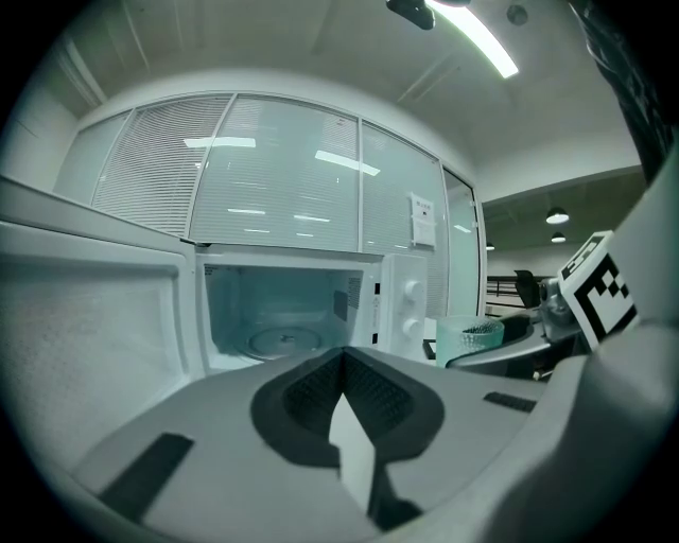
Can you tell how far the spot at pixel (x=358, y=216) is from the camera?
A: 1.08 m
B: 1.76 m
A
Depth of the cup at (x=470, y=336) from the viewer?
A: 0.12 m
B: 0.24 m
A
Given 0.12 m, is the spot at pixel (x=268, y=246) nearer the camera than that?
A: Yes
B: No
B
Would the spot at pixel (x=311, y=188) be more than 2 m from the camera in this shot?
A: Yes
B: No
B
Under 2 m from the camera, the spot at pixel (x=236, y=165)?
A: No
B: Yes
B
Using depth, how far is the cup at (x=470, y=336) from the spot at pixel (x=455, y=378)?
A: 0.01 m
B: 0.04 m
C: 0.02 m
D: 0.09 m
D
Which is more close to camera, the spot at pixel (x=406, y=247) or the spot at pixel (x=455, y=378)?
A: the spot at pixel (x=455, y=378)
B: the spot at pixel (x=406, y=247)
A
